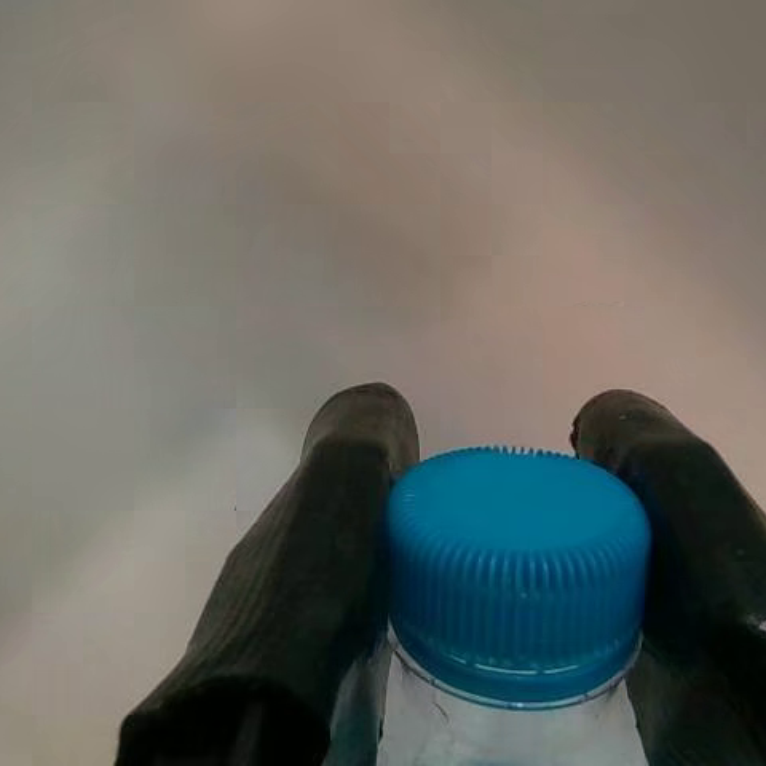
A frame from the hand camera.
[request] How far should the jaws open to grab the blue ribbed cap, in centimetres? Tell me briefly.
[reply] Around 2.6 cm, I'd say.
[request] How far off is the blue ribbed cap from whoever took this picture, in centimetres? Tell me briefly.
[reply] Estimated at 6.3 cm.
